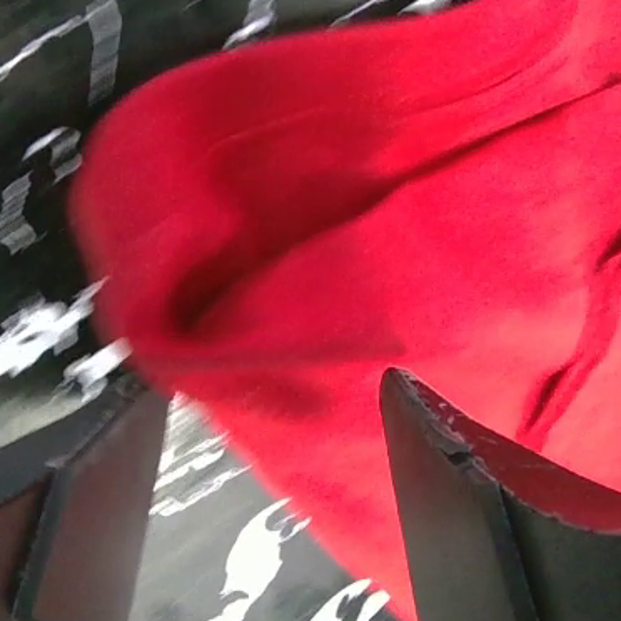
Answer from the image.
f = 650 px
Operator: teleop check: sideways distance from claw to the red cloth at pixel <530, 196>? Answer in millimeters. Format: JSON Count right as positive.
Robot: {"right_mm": 65}
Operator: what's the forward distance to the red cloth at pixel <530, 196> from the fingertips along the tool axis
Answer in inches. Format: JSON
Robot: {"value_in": 2}
